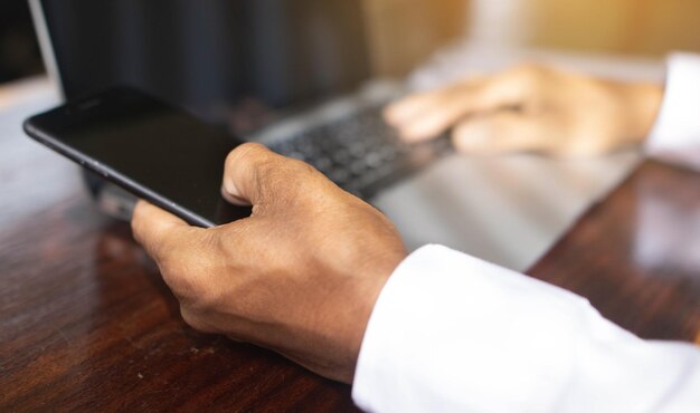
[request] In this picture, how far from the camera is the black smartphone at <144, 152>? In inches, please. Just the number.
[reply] 17.5
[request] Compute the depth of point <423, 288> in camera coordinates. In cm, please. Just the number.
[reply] 36.0
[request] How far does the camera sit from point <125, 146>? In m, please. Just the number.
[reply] 0.443
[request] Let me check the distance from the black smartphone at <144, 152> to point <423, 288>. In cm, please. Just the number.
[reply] 17.0
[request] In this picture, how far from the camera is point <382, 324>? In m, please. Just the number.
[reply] 0.355
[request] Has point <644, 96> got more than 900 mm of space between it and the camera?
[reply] No
